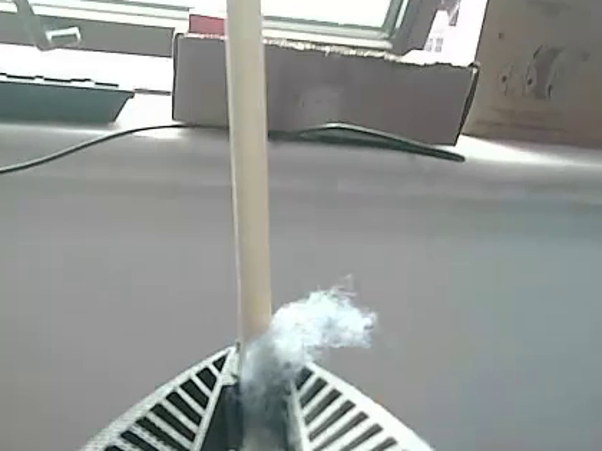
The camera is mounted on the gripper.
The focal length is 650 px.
Input: Which object lies further away from the lens, the spot at (268, 122) or the spot at (350, 27)?
Output: the spot at (350, 27)
Input: In this picture, how far from the camera is the spot at (376, 242), in inches? Roughly is fine.
Output: 19 in
Input: Distance of the white wall located at (27, 312) from camera < 40 in? (Y/N)
Output: Y
